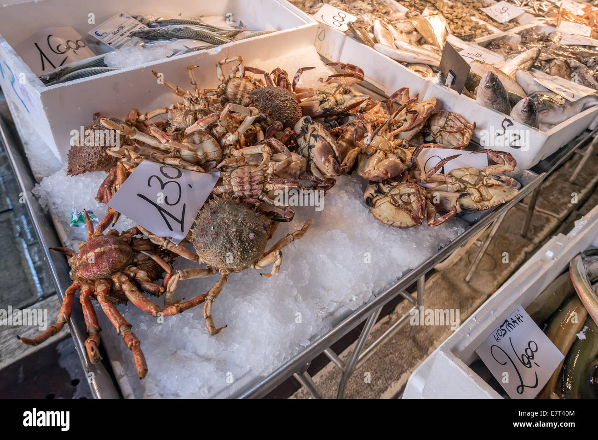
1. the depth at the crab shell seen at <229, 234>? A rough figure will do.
Estimated at 550 mm.
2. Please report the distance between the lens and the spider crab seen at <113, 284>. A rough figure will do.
Depth: 540 mm.
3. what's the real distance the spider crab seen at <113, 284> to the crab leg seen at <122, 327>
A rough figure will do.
Just about 63 mm.
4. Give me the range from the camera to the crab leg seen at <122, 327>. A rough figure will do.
Estimated at 507 mm.
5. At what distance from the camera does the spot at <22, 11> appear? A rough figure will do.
It's roughly 838 mm from the lens.
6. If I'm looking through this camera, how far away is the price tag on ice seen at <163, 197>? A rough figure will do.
It's about 580 mm away.
